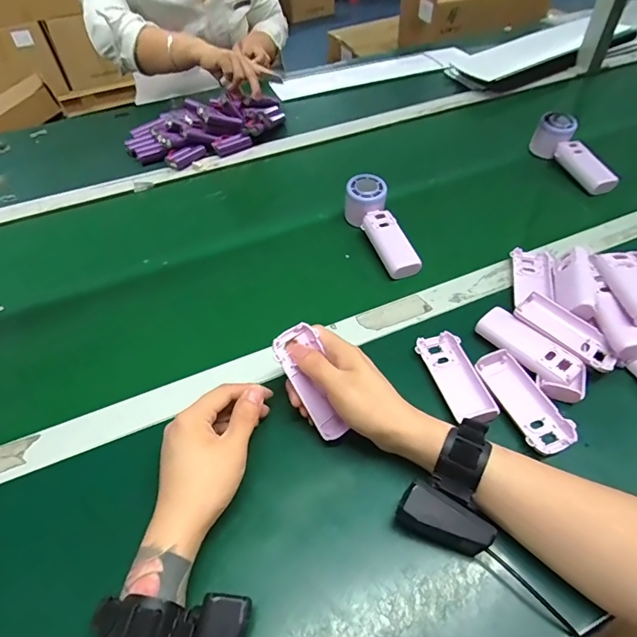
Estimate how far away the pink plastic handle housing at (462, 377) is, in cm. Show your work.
Edge pixels: (434, 336), (485, 423)
Actual size ≈ 10.5 cm
Apparent size = √((485 - 434)² + (423 - 336)²) = 101 px
Focal length ≈ 440 px
Distance from the camera = focal length · actual size / apparent size = 440 · 10.5 / 101 = 45.7 cm
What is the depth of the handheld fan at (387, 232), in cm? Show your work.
Edge pixels: (353, 175), (400, 278)
Actual size ≈ 15.7 cm
Apparent size = √((400 - 353)² + (278 - 175)²) = 113 px
Distance from the camera = focal length · actual size / apparent size = 440 · 15.7 / 113 = 61.1 cm
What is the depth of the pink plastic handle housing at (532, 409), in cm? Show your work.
Edge pixels: (481, 358), (565, 449)
Actual size ≈ 12.4 cm
Apparent size = √((565 - 481)² + (449 - 358)²) = 124 px
Distance from the camera = focal length · actual size / apparent size = 440 · 12.4 / 124 = 44.0 cm
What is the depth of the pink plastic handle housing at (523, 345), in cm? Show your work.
Edge pixels: (482, 317), (575, 378)
Actual size ≈ 11.8 cm
Apparent size = √((575 - 482)² + (378 - 317)²) = 111 px
Distance from the camera = focal length · actual size / apparent size = 440 · 11.8 / 111 = 46.8 cm
